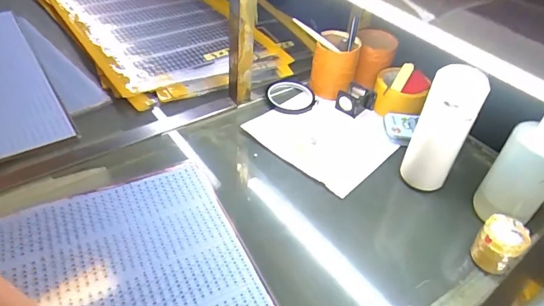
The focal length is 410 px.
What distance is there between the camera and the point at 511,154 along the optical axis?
507 mm

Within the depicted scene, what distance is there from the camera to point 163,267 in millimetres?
486

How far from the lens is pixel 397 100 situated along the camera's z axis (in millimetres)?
731

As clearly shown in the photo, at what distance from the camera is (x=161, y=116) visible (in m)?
0.704

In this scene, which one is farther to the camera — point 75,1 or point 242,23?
point 75,1

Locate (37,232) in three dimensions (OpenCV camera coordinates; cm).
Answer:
(-29.1, 9.9, 50.5)

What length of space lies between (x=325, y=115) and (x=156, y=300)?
0.439 meters

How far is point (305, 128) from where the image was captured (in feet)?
2.432

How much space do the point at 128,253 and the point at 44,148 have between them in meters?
0.259

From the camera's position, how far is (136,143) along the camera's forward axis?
655mm

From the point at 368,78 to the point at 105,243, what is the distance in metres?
0.543

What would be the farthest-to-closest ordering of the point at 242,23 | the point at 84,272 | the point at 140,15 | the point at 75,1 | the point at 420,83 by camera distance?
the point at 75,1
the point at 140,15
the point at 420,83
the point at 242,23
the point at 84,272

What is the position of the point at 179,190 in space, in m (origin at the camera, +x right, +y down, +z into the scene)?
(-0.132, 0.053, 0.580)

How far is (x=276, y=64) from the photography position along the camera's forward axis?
85.2 cm

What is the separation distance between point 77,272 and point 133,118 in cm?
29.4

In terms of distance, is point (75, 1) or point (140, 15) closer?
point (140, 15)

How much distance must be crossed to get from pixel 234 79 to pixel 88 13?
0.499 m

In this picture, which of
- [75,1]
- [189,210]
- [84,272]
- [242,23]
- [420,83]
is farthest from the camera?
[75,1]

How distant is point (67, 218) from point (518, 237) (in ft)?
1.855

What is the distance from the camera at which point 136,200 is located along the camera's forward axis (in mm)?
559

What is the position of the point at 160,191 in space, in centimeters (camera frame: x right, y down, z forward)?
(-15.8, 5.5, 57.7)

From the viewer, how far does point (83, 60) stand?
0.792m
